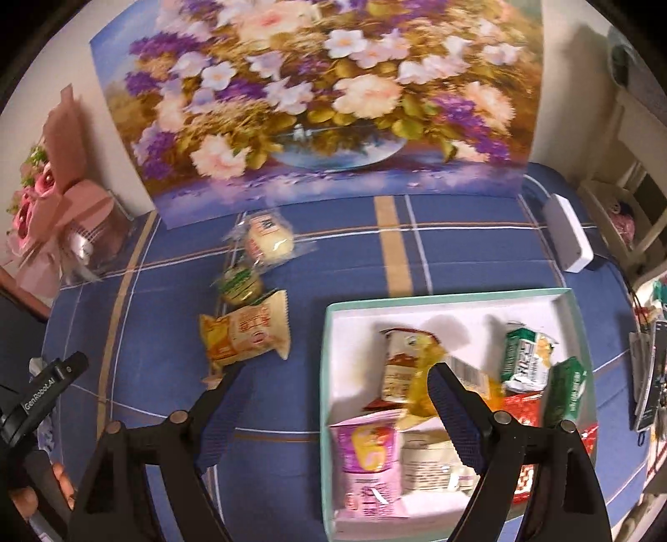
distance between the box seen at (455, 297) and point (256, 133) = 29.8 cm
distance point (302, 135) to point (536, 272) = 34.6 cm
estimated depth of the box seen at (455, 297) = 23.3 cm
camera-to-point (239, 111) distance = 23.6 cm
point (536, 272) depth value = 26.0 cm
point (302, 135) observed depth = 26.9 cm
